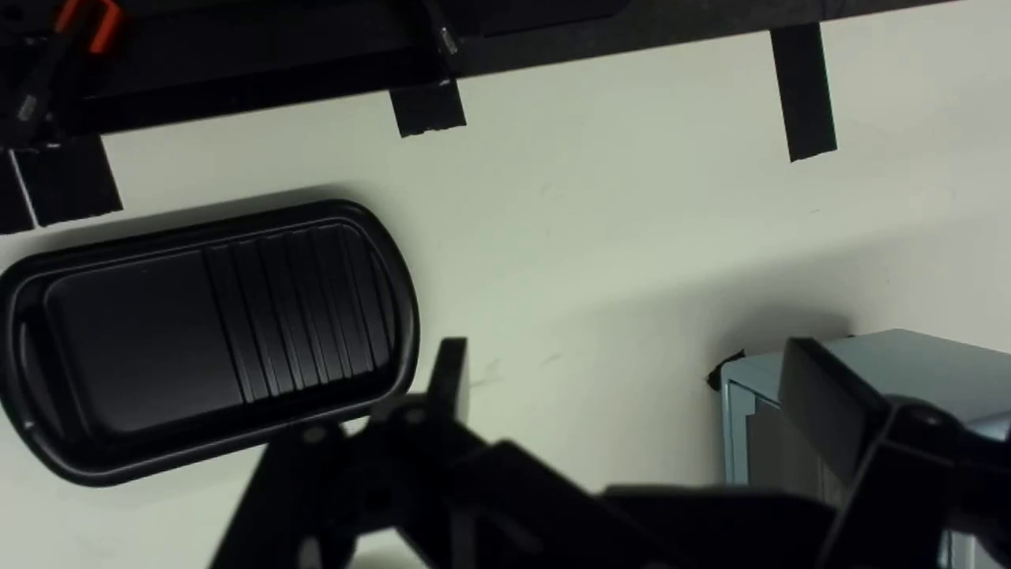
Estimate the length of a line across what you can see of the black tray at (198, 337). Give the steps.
Actual size ≈ 15.3 cm
Opposite edges: (185, 228), (227, 451)
Size in pixels = √((227 − 185)² + (451 − 228)²) = 227 px
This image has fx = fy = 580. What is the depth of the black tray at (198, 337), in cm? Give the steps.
Distance = focal length × actual size ÷ size in pixels = 580 × 15.3 ÷ 227 = 39.1 cm
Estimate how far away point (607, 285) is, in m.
0.47
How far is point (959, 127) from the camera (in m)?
0.55
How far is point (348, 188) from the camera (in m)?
0.42
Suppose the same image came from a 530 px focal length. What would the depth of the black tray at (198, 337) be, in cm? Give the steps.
Distance = focal length × actual size ÷ size in pixels = 530 × 15.3 ÷ 227 = 35.7 cm
